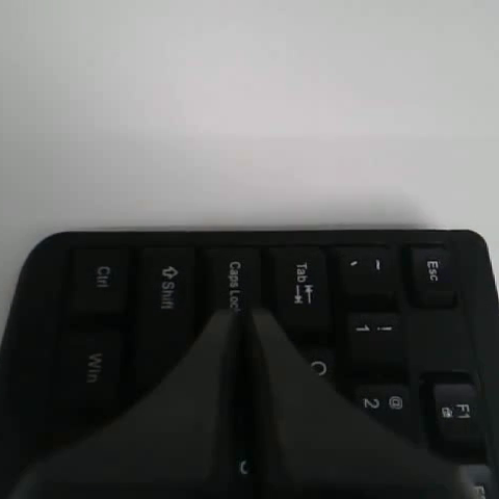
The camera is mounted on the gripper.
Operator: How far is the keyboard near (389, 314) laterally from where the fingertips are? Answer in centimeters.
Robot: 4.1 right
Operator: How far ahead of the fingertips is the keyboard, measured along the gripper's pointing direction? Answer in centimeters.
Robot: 2.4
